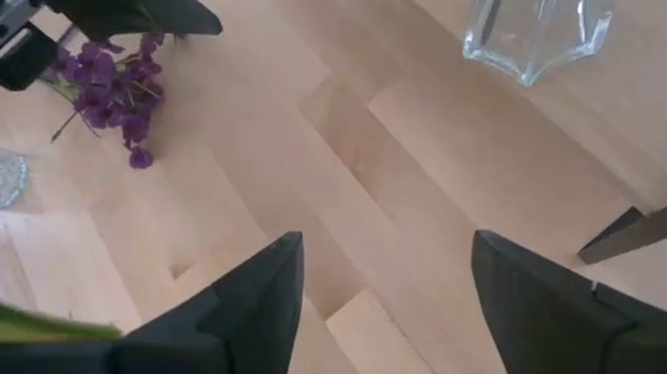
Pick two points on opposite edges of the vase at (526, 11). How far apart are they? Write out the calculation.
Physical span: about 6.2 cm
Endpoints: (473, 2), (610, 25)
Apparent span = sqrt((610 - 473)^2 + (25 - 2)^2) = 139 px
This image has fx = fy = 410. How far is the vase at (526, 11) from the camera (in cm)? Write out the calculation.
Distance = focal length * physical span / apparent span = 410 * 6.2 / 139 = 18.3 cm
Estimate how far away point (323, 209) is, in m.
0.353
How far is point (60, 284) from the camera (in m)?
0.408
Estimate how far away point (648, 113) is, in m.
0.169
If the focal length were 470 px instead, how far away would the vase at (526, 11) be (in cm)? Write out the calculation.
Distance = focal length * physical span / apparent span = 470 * 6.2 / 139 = 21.0 cm
